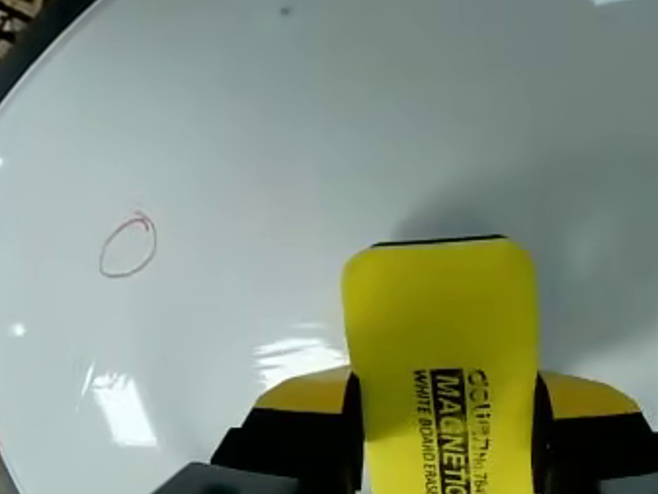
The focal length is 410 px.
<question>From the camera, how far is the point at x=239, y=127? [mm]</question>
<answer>159 millimeters</answer>
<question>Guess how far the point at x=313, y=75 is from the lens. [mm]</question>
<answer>147 millimeters</answer>
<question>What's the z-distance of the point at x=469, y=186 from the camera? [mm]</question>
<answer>128 millimeters</answer>
